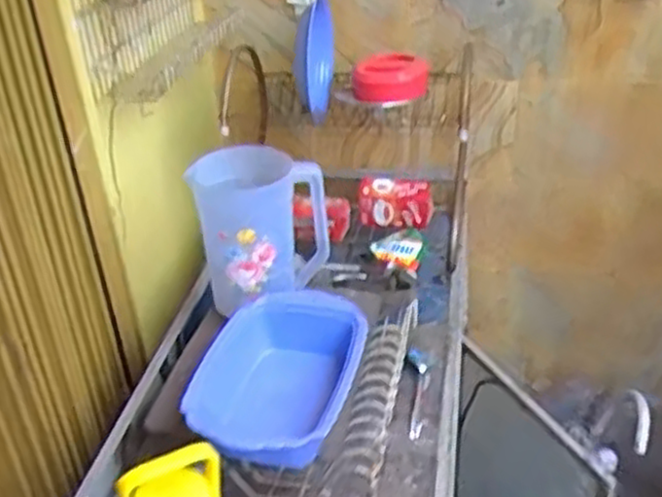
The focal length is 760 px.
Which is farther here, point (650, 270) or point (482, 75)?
point (650, 270)

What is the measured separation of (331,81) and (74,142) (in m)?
0.489

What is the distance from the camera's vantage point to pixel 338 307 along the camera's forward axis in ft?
3.176

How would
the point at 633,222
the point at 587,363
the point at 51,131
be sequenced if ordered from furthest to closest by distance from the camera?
the point at 587,363, the point at 633,222, the point at 51,131

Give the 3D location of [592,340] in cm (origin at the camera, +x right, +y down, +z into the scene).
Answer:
(54.9, 19.4, 164.2)

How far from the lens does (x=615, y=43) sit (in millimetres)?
1310

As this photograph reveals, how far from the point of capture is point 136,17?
117.0 cm

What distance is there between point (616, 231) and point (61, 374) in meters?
1.055

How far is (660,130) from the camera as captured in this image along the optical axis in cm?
137.6

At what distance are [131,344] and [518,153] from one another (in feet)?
2.602

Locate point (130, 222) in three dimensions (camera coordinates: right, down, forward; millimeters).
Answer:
(-321, -42, 1202)

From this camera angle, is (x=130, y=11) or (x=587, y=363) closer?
(x=130, y=11)

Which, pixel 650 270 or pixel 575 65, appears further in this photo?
pixel 650 270

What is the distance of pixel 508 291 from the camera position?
160.4 cm

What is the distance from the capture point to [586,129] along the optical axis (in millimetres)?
1411

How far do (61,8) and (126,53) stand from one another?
0.187 metres

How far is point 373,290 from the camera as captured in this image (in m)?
1.119

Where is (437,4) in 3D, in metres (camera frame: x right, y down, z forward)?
(0.187, -0.427, 1.334)

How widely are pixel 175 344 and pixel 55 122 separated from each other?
0.348 metres

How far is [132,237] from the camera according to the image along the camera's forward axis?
3.983ft

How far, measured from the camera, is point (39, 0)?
0.943 metres

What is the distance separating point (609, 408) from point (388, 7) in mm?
980

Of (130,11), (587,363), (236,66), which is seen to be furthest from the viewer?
(587,363)
